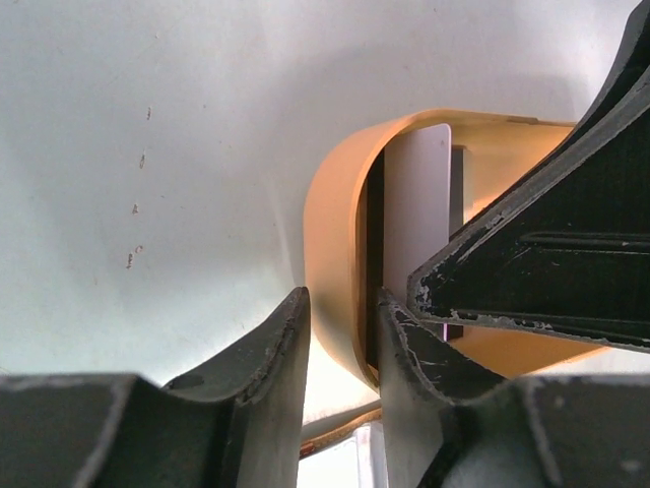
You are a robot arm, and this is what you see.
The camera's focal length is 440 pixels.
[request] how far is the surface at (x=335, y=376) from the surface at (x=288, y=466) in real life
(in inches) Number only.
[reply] 3.4
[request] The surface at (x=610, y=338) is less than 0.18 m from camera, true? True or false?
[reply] True
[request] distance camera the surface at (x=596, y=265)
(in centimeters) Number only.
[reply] 10.5
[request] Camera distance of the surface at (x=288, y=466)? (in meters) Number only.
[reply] 0.093
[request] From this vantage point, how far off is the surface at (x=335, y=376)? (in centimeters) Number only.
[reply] 17.8
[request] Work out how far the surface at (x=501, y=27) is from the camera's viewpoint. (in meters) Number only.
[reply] 0.203
